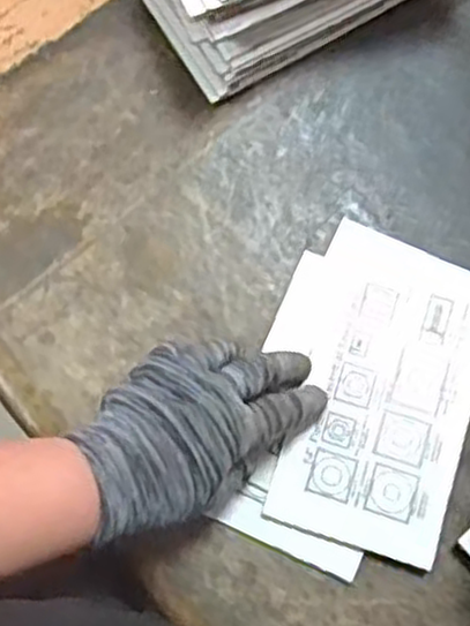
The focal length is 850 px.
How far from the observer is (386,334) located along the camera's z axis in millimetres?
491

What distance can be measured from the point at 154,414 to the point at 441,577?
0.615 ft

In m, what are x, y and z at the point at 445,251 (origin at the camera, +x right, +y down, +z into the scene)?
(0.126, -0.037, 0.513)

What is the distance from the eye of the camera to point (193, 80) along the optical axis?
0.533m

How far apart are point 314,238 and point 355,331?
2.50 inches

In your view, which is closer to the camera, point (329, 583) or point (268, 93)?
point (329, 583)

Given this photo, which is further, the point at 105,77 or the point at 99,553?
the point at 105,77

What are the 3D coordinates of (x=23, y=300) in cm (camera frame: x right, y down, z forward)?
(-12.8, -0.8, 51.0)

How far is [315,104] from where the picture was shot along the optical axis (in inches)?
20.87

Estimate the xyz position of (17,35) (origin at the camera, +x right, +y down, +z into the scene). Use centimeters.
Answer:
(-14.1, -18.1, 54.6)

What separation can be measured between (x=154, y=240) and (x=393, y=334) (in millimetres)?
153

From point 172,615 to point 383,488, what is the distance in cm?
13.5

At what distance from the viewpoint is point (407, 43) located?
541 mm

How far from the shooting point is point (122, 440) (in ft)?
1.346

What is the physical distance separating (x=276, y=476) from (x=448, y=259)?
16.5 cm

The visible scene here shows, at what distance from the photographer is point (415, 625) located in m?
0.465

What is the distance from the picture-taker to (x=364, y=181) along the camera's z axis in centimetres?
52.2

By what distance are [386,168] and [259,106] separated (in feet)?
0.288

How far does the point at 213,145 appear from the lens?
528 mm

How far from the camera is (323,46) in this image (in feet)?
1.757
